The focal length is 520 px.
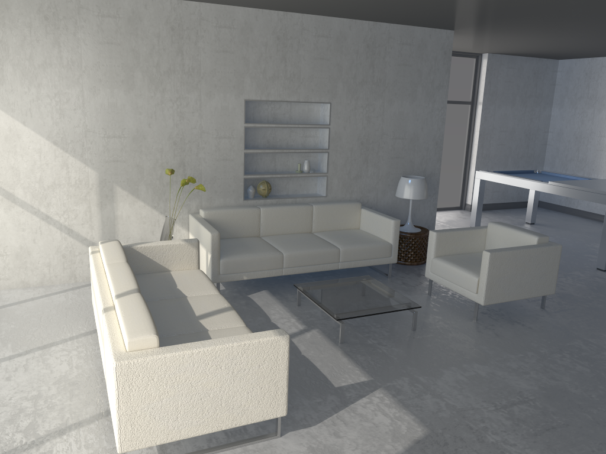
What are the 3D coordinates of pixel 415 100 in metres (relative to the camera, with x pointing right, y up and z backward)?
(1.25, 1.40, -5.83)

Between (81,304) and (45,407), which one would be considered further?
(81,304)

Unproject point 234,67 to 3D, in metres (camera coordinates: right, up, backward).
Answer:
(-0.65, 1.50, -4.91)

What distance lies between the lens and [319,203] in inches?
213

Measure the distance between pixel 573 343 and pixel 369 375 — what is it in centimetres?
168

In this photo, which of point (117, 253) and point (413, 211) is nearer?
point (117, 253)

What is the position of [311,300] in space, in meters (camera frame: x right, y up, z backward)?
(0.07, -0.57, -4.07)

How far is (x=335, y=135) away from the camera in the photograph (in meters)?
5.51

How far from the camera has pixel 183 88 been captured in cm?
476

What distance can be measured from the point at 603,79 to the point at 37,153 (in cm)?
793

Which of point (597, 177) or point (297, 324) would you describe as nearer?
point (297, 324)

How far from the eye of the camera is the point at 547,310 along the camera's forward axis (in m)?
4.51

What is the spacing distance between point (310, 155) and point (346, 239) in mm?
1105

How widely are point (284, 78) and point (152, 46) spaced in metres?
1.27

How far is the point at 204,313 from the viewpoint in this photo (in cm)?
325

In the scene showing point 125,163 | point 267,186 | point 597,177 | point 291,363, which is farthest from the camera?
point 597,177

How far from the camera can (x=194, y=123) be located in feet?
16.0

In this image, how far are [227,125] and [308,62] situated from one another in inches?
40.7

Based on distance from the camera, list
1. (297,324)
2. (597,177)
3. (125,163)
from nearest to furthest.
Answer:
(297,324) < (125,163) < (597,177)

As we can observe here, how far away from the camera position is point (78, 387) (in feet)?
10.1

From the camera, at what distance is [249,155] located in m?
5.39

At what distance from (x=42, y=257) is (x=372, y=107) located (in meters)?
3.55

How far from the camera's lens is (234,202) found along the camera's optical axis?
5.22m
